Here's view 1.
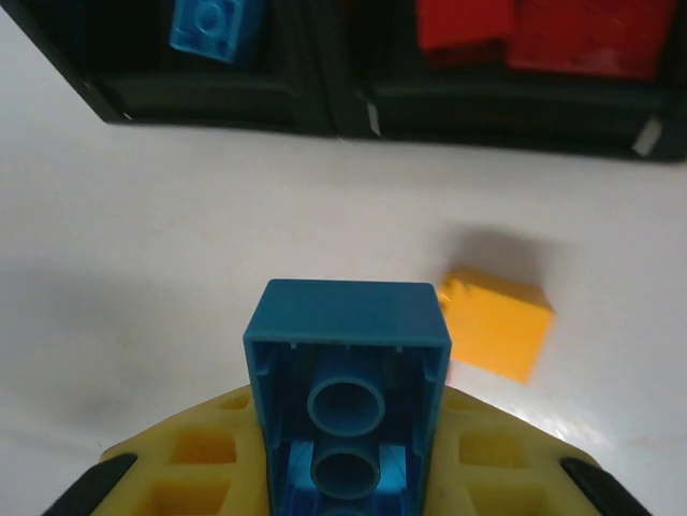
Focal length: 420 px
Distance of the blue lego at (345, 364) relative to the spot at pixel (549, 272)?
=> about 142 mm
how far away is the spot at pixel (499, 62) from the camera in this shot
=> about 158 mm
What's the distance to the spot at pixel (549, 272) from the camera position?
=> about 183 mm
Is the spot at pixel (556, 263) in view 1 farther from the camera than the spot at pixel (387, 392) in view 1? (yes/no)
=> yes
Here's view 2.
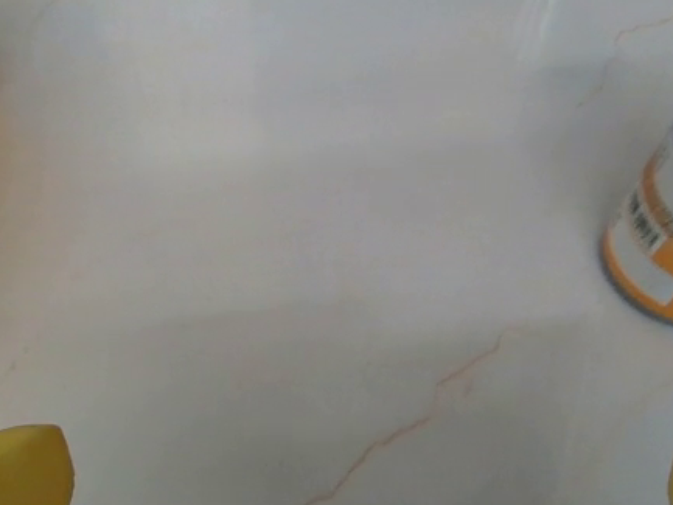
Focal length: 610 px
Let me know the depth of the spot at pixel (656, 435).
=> about 180 mm
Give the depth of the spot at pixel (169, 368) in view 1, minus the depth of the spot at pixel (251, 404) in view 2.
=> 75 mm
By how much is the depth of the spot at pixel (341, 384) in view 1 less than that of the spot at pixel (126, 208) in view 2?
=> 143 mm
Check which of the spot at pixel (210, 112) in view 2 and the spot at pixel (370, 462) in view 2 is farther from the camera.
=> the spot at pixel (210, 112) in view 2
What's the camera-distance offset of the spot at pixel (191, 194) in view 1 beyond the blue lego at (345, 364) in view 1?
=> about 158 mm
